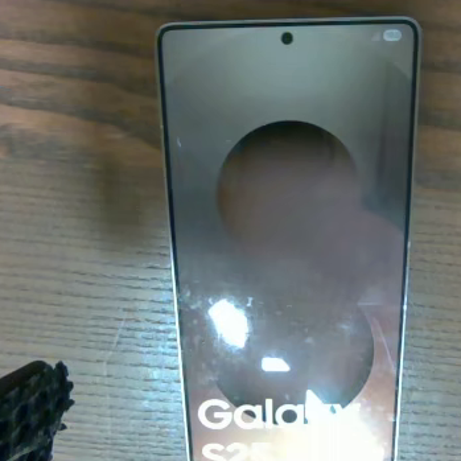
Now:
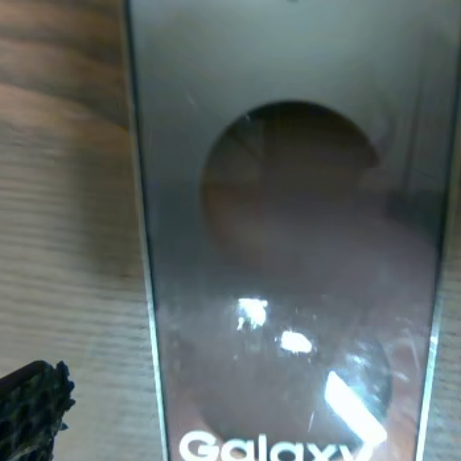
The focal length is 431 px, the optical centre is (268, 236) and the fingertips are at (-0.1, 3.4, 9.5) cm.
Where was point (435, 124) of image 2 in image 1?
[396, 137]
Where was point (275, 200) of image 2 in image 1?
[276, 199]
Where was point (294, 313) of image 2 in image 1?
[293, 291]
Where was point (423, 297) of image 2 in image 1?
[394, 273]
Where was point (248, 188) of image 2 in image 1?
[254, 190]
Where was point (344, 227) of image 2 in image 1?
[331, 220]
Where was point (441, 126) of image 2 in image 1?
[401, 137]
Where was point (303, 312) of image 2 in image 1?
[300, 290]
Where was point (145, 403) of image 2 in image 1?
[167, 379]
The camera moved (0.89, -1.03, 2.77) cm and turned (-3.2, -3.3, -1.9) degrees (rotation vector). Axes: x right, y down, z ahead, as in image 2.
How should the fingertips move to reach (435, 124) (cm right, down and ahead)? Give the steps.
In image 1: (396, 137)
Lens distortion: small
With the camera's turn undone = (396, 137) rotated by (3.2, 3.3, 1.9) degrees = (429, 114)
Shift in y = 114 - 124 = -10 px
Pixels from centre = 114 - 236 = -122 px
Depth = (focal length * move down - pixels from centre * move ahead) / shift = (431 * (-1.03) - (-122) * 2.77) / (-10) = (-443.93 - (-337.94)) / (-10) = -105.99 / (-10) = 10.6 cm
Right of the camera = (x - centre x) * depth / focal length = (435 - 268) * 10.6 / 431 = 4.1 cm
Down from the camera = (y - centre y) * depth / focal length = (124 - 236) * 10.6 / 431 = -2.8 cm
Offset = (right, down, depth) - fingertips = (4.1, -2.8, 10.6) - (-0.1, 3.4, 9.5) = (4.2, -6.2, 1.1) cm
Between the fingers? no
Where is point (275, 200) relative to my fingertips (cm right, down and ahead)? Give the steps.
In image 1: (276, 199)
Lens distortion: small
With the camera's turn undone = (276, 199) rotated by (3.2, 3.3, 1.9) degrees = (303, 175)
Shift in x = 303 - 275 = 28 px
Pixels from centre = 303 - 268 = 35 px
Depth = (focal length * move right - pixels from centre * move ahead) / shift = (431 * 0.89 - 35 * 2.77) / 28 = (383.59 - 96.95) / 28 = 286.64 / 28 = 10.2 cm
Right of the camera = (x - centre x) * depth / focal length = (275 - 268) * 10.2 / 431 = 0.2 cm
Down from the camera = (y - centre y) * depth / focal length = (200 - 236) * 10.2 / 431 = -0.9 cm
Offset = (right, down, depth) - fingertips = (0.2, -0.9, 10.2) - (-0.1, 3.4, 9.5) = (0.3, -4.3, 0.7) cm
Between the fingers? no
